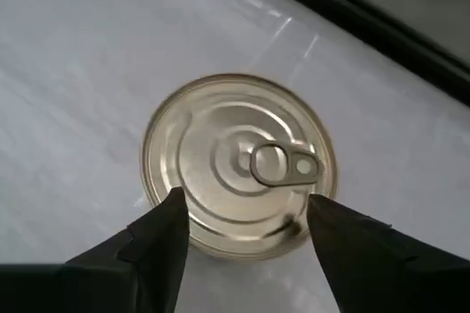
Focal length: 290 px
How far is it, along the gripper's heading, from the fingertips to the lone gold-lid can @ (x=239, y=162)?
2.4 cm.
